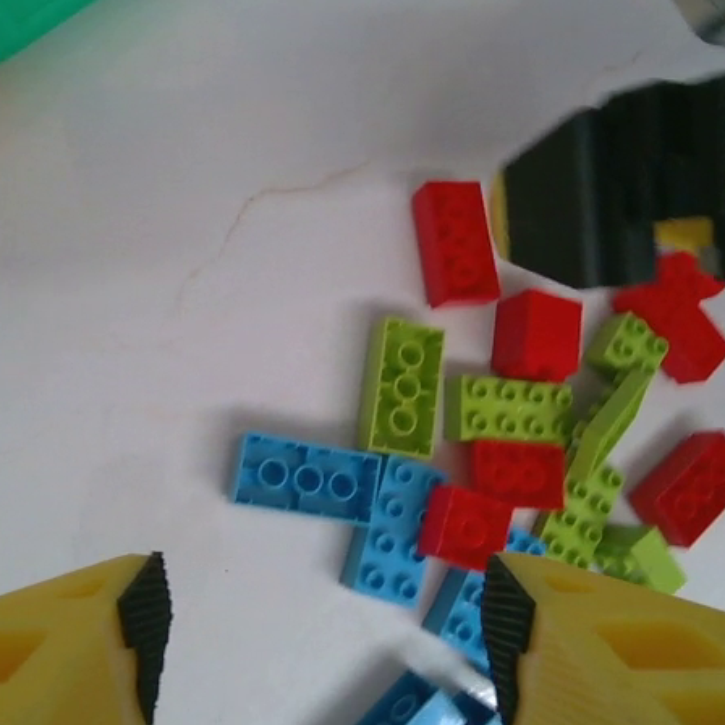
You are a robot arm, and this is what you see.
If the image is cropped to the columns between its left edge and the blue brick at (285, 474)'s center, is the blue lego at (453, 617)'s center inside the crop?
A. no B. yes
A

To approach the blue brick at (285, 474) from the side facing the lime green studded plastic brick at (403, 358), do I come in from the left or right, in the camera view?
A. right B. left
A

